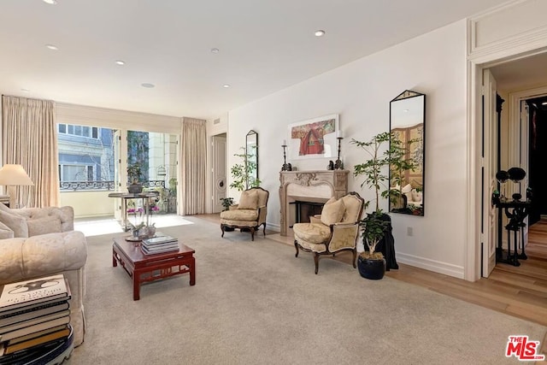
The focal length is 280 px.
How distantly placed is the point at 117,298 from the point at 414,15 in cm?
423

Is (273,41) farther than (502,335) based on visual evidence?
Yes

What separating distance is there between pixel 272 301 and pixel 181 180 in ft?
20.7

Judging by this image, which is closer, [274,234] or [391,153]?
[391,153]

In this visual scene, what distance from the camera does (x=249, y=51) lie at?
3955 mm

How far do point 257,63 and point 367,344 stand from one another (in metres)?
3.93

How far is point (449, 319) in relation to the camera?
2.27 m

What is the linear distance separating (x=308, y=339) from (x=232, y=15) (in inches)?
126

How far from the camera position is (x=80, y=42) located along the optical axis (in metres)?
3.62

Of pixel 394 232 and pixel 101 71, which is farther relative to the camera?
pixel 101 71

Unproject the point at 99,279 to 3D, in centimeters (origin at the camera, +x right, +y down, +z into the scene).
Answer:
(-196, 109, 319)

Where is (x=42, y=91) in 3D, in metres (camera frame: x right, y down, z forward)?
(-4.63, -1.83, 5.65)

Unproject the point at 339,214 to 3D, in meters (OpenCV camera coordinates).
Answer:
(0.84, 0.41, 3.58)

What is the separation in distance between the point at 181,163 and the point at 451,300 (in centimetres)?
724

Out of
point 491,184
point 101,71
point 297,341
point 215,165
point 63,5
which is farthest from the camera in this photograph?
point 215,165

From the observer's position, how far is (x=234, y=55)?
4.09 metres

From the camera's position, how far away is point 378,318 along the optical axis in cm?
229

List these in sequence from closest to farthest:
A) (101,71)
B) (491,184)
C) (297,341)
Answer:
(297,341)
(491,184)
(101,71)

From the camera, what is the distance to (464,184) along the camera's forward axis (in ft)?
10.4

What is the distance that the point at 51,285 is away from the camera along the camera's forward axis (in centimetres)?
166

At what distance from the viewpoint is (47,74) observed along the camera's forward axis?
4.76 metres

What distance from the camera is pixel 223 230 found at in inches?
210

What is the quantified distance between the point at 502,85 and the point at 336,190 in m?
3.14
